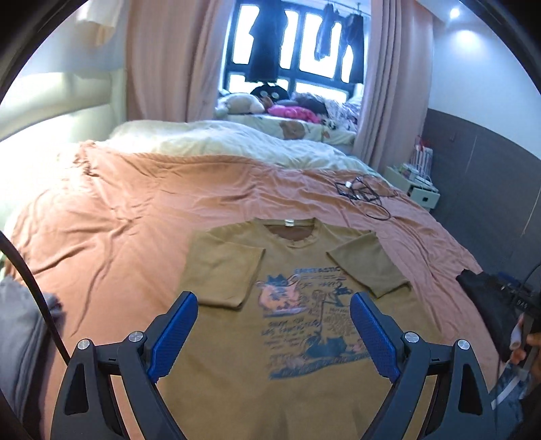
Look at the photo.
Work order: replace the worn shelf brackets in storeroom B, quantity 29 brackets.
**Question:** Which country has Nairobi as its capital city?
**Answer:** Nairobi is the capital of Kenya.

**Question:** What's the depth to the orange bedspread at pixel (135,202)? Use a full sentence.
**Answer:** Along the camera's viewing axis, the orange bedspread at pixel (135,202) is 60.2 centimeters out.

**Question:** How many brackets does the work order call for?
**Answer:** It calls for 29 brackets.

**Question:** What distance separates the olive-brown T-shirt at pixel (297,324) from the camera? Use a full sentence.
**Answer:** The olive-brown T-shirt at pixel (297,324) appears at a camera distance of 33.5 centimeters.

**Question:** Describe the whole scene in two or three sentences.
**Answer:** A bedroom is seen through a wide-angle camera, with a shirt laid on a peach-coloured bedspread and dark gripper parts at the bottom edge. Behind the bed is a bright window with pale curtains and dark clothes hanging in front of it. A pile of clothing and other soft items sits below the window.

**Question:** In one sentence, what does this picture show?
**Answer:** A short-sleeved shirt with a faded print is spread out on a bed in a bedroom, with parts of a robotic gripper visible at the bottom.

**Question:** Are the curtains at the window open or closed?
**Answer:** The curtains are open.

